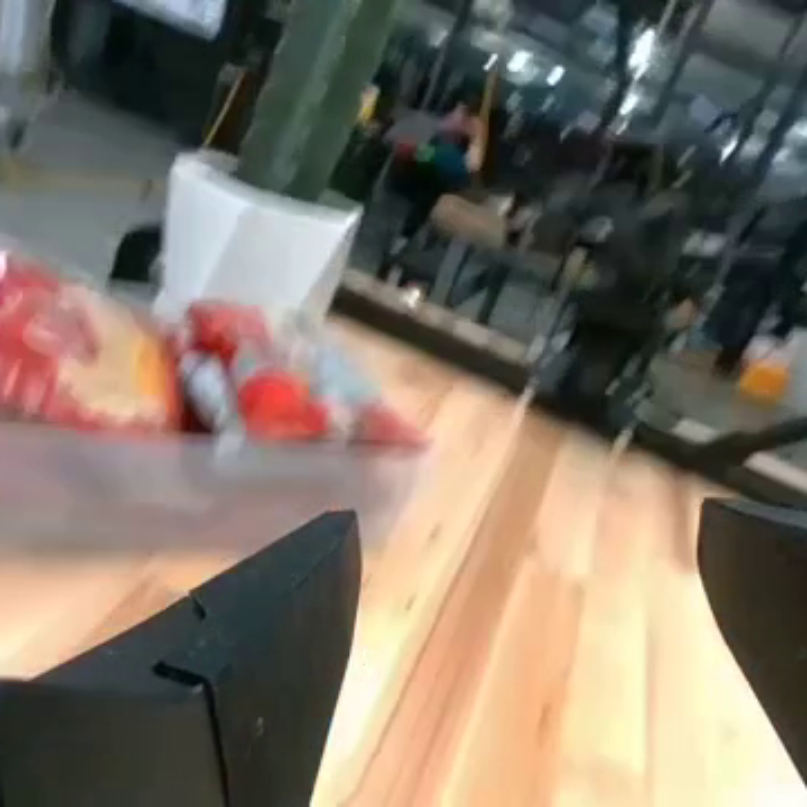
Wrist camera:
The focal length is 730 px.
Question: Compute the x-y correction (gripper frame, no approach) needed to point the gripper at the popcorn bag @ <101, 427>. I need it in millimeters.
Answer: Move the gripper 171 mm to the left and 62 mm down.

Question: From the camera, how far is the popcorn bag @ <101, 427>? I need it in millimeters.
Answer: Roughly 324 mm.

